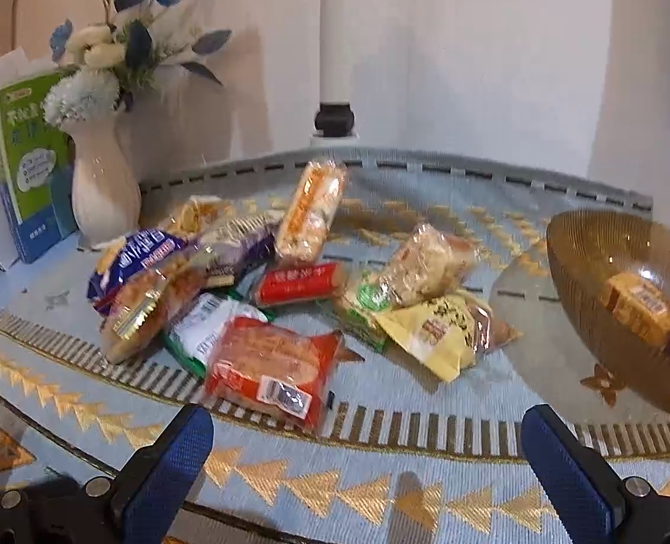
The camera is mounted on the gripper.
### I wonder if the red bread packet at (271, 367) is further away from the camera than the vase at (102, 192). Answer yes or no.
no

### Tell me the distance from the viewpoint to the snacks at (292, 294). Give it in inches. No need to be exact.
around 10 in

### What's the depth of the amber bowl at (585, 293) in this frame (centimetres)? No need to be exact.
around 17 cm

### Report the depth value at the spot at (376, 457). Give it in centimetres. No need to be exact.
around 17 cm

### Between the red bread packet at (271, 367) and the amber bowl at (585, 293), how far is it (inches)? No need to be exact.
around 7 in

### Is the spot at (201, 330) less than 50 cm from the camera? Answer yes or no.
yes

